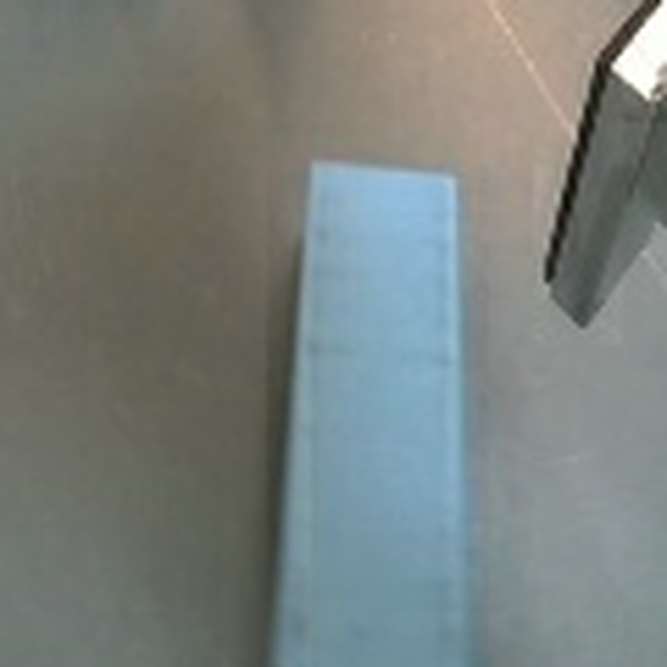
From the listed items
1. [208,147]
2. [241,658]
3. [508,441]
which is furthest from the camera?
[208,147]

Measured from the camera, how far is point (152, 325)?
9.32 inches

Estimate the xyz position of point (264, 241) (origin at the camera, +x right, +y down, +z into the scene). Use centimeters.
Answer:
(-2.0, -2.0, 24.8)

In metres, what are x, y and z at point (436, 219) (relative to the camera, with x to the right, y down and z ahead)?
(0.026, -0.022, 0.222)

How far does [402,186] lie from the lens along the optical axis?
22.6 cm

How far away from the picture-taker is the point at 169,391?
23.0 cm

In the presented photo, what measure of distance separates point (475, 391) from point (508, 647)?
5.0 centimetres

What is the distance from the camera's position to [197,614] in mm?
210

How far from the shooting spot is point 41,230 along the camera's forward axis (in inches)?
9.66

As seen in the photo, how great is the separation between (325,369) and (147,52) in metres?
0.114

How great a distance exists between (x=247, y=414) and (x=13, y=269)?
7.3 centimetres

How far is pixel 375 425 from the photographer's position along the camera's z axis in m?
0.201

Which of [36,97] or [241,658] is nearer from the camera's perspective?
[241,658]

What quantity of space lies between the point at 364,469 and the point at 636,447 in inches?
3.16

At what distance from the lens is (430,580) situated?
0.619 feet

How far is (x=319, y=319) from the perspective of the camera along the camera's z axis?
210 millimetres

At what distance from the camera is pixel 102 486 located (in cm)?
22.0

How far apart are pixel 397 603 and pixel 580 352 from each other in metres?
0.086

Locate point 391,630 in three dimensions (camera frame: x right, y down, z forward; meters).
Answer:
(0.012, 0.046, 0.185)

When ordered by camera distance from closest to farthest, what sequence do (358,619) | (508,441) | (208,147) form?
(358,619) < (508,441) < (208,147)

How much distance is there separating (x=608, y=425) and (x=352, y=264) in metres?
0.077

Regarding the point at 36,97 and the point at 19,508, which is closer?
the point at 19,508

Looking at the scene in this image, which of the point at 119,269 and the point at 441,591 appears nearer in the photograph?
the point at 441,591
